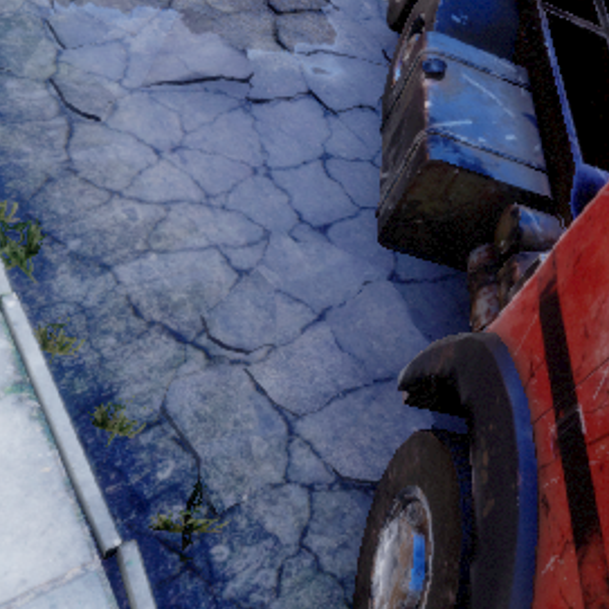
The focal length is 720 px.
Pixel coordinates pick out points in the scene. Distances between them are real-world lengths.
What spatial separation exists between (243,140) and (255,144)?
3.6 inches

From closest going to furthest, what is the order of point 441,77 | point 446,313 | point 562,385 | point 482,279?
point 562,385
point 482,279
point 441,77
point 446,313

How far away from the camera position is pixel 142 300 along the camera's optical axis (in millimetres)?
4676

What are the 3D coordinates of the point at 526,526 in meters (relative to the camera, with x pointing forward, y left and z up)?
(2.22, -0.70, -0.68)

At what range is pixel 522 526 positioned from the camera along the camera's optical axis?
2.22 m

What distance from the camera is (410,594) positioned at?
3194 millimetres

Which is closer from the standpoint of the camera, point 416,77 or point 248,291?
point 416,77

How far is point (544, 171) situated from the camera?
417 cm

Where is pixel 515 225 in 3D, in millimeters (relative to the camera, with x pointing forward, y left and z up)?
(3899, -1210, 452)

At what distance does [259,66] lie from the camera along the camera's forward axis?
20.7 ft

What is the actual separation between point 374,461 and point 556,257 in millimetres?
2242

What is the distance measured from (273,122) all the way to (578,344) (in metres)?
4.29

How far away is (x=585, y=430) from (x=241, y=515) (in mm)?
2421

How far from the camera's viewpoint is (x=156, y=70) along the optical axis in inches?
232

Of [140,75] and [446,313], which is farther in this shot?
[140,75]

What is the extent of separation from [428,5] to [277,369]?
335 centimetres

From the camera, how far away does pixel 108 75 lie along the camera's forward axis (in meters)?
5.73

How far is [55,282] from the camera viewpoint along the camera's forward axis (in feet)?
15.0

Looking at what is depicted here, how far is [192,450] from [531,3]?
4.07 meters

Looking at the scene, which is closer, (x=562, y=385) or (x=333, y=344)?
(x=562, y=385)

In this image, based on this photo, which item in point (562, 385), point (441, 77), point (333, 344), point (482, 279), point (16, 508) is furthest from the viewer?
point (333, 344)

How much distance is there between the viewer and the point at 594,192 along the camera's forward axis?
3979 mm

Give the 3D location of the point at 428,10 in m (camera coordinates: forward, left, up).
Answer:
(5.74, -1.05, 2.49)
